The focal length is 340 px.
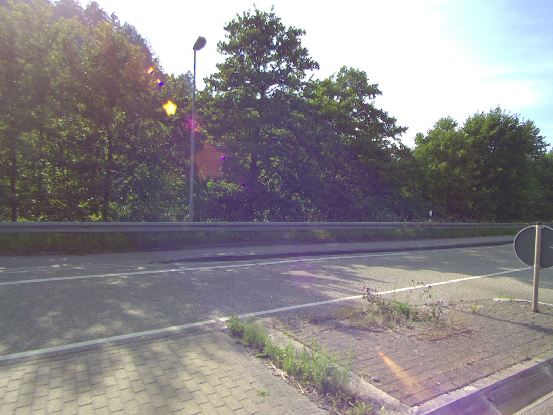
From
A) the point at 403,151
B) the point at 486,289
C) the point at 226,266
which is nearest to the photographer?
the point at 486,289

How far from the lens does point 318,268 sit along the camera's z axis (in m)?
8.66

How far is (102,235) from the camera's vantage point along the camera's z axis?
1048cm

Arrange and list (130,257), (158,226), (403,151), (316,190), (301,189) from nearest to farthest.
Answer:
(130,257) → (158,226) → (316,190) → (301,189) → (403,151)

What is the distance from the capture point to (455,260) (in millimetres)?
10511

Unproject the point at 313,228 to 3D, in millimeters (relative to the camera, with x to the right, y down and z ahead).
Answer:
(1479, 819, 13813)

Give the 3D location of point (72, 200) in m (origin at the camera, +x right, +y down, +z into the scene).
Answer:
(-7.46, -0.24, 12.24)

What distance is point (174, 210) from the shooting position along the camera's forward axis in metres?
14.3

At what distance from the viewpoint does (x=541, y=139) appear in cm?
5052

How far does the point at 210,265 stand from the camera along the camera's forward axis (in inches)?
337

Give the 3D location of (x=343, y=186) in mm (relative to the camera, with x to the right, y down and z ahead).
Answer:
(4565, -1411, 23601)

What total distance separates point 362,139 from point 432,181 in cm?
835

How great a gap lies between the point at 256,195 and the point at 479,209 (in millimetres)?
22181

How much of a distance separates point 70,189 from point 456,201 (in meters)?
25.6

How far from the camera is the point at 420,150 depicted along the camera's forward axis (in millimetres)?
28590

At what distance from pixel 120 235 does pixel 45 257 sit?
2162mm

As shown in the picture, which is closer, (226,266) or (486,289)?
(486,289)

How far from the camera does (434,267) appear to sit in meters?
9.05

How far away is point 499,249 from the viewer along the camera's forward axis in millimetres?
14049

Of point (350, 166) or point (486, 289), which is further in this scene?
point (350, 166)

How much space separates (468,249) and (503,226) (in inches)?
450

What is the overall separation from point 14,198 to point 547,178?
202 feet

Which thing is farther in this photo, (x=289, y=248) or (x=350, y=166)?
(x=350, y=166)
